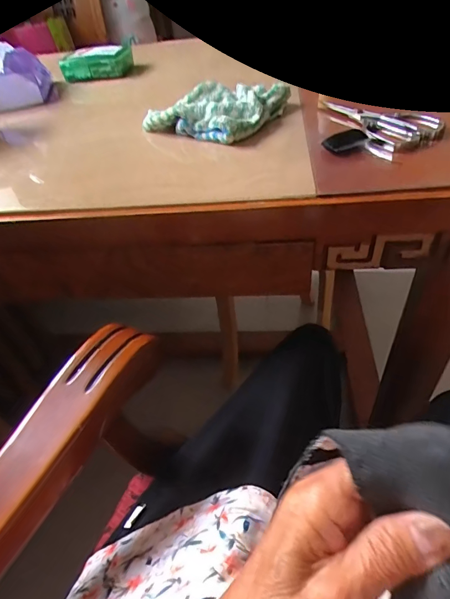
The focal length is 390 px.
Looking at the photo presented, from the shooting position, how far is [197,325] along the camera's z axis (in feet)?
3.98

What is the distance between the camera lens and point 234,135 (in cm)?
49.4

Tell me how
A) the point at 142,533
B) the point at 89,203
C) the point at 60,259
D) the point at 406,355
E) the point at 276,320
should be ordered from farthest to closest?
the point at 276,320 > the point at 406,355 > the point at 60,259 > the point at 89,203 > the point at 142,533

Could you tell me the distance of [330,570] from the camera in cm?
16.5

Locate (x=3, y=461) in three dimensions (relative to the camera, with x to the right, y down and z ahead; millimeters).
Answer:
(-173, 127, 305)

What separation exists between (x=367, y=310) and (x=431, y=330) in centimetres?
67.9

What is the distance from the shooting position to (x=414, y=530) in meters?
0.17

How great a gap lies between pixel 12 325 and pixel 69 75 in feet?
1.72

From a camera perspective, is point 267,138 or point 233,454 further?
point 267,138

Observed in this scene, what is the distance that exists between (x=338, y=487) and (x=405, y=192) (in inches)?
12.02

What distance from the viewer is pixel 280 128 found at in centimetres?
52.7

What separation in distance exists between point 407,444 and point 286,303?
3.470ft

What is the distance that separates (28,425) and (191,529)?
159 mm

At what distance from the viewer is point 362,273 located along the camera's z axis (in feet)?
4.04

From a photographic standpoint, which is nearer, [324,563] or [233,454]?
[324,563]

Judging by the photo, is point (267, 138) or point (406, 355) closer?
point (267, 138)

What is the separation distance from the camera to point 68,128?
675mm

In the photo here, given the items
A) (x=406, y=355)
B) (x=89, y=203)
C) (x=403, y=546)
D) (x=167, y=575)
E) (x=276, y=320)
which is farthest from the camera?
(x=276, y=320)

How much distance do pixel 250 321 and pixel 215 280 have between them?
0.71m

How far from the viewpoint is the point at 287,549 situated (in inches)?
6.70

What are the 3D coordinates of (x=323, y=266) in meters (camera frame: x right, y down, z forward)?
(0.117, -0.040, 0.461)

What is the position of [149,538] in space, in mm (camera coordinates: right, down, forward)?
(-65, 208, 340)

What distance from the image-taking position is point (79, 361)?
0.36 meters
